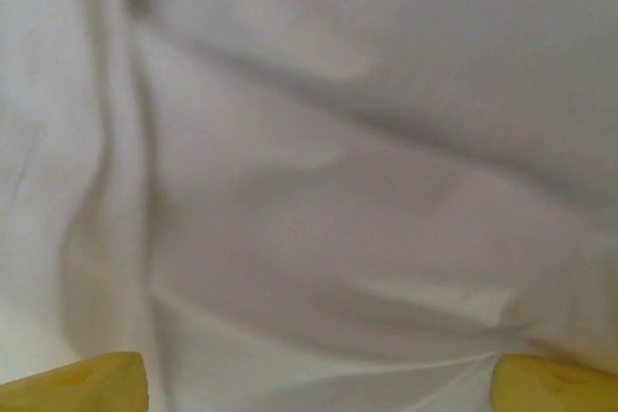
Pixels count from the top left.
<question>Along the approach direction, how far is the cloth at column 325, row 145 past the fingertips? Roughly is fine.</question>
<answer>about 2 centimetres</answer>
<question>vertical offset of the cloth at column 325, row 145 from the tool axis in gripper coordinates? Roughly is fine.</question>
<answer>up 4 centimetres</answer>
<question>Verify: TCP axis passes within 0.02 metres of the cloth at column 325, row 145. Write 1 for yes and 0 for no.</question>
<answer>0</answer>
